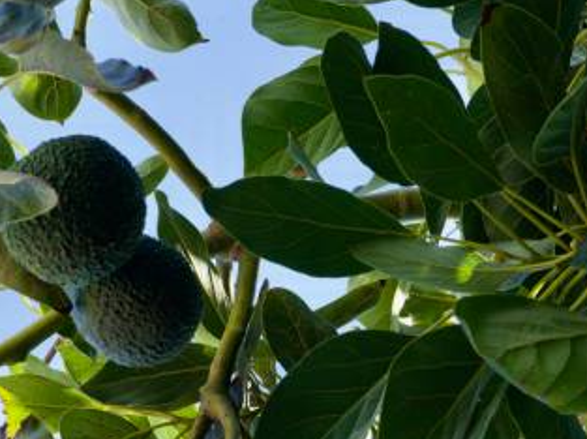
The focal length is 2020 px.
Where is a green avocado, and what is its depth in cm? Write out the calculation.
Pixel: (79, 212)
Edges: (57, 284), (102, 139)
Size in pixels = sqrt((102 - 57)^2 + (284 - 139)^2) = 152 px
True size: about 9.5 cm
Depth = focal length * true size / size in pixels = 2020 * 9.5 / 152 = 126.2 cm
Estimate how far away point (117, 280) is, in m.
1.317
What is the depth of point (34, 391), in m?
1.628
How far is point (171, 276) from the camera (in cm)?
133.2
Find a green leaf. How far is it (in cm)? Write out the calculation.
Pixel: (299, 222)
Edges: (205, 203), (406, 233)
Size in pixels = sqrt((406 - 205)^2 + (233 - 203)^2) = 203 px
True size: about 13.1 cm
Depth = focal length * true size / size in pixels = 2020 * 13.1 / 203 = 130.4 cm
